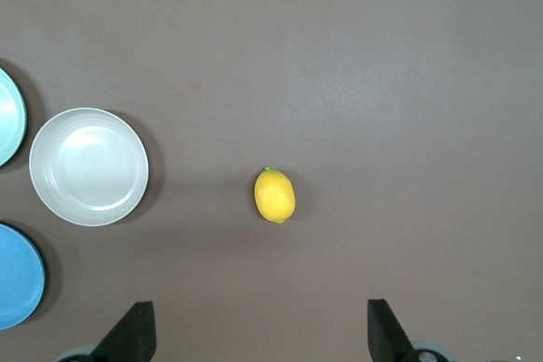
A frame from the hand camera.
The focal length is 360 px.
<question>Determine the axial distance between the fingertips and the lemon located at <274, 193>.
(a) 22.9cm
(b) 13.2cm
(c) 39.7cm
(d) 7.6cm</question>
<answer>c</answer>
